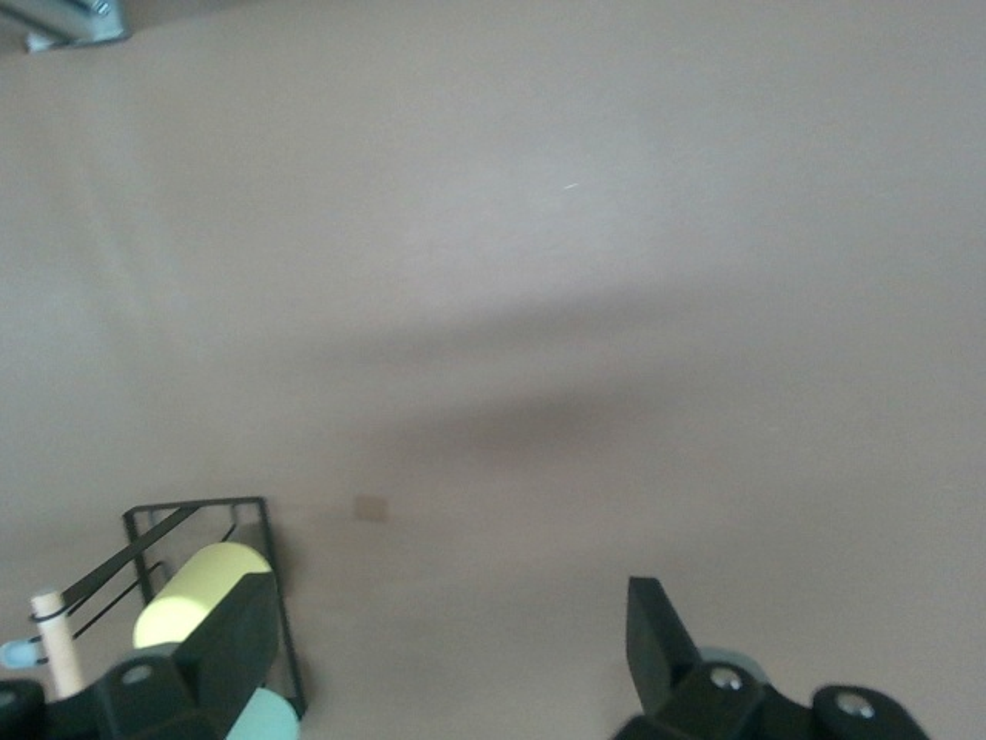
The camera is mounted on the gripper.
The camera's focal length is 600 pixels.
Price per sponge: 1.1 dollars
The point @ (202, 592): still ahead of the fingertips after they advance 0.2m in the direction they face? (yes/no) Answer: Yes
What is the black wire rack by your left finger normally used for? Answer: It is normally used for holding or organising items.
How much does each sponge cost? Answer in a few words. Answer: 1.1 dollars
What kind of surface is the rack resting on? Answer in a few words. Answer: A plain, greyish-beige surface
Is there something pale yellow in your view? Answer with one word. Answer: Yes
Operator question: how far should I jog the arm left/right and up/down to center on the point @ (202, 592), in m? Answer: About 0.198m to the left and 0.128m down.
